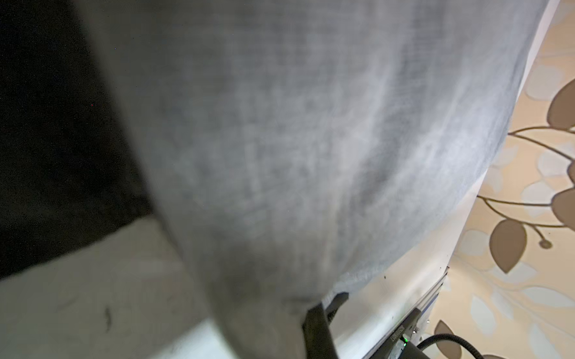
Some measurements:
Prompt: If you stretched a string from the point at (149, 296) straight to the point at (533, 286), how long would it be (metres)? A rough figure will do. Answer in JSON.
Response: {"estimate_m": 0.68}

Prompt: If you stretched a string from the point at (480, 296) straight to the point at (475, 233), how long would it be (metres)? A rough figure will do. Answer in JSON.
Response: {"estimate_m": 0.14}

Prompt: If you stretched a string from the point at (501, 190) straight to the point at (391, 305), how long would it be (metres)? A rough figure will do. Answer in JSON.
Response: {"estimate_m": 0.41}

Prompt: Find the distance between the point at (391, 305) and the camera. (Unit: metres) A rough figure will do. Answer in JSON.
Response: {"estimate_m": 0.28}

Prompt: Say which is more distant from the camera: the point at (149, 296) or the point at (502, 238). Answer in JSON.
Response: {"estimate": "point at (502, 238)"}

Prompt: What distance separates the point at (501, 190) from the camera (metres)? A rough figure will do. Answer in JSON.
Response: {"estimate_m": 0.46}

